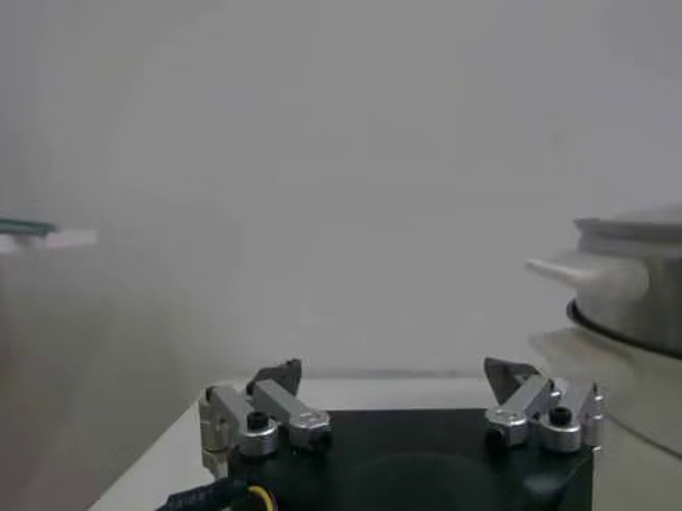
Input: The spot at pixel (564, 349) is how far from the camera, in cm?
Output: 30.0 cm.
Input: Let me check the distance from the spot at pixel (22, 354) to the spot at pixel (564, 349). Give it in cm.
Output: 72.1 cm.
Input: How far away from the viewer does the spot at pixel (127, 310) sit, in cm?
Output: 65.9 cm.
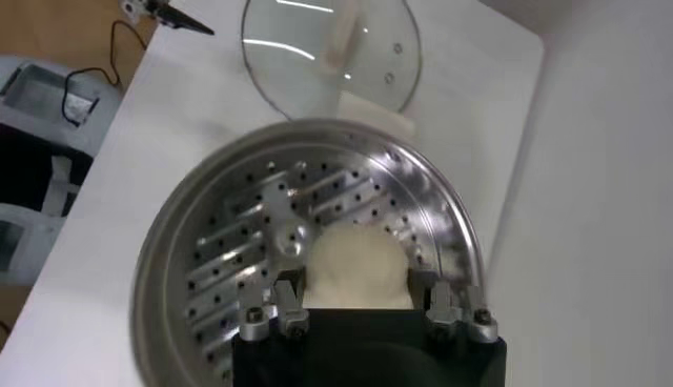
Input: The spot at pixel (42, 280) is how far from the camera, in cm?
Output: 41.7 cm.
Input: Let me check the distance from the perforated basket at (222, 263) to the spot at pixel (412, 25). Give it in cm.
Output: 46.9 cm.
Input: How far away from the viewer does the perforated basket at (222, 263) sit, in cm?
Output: 33.5 cm.
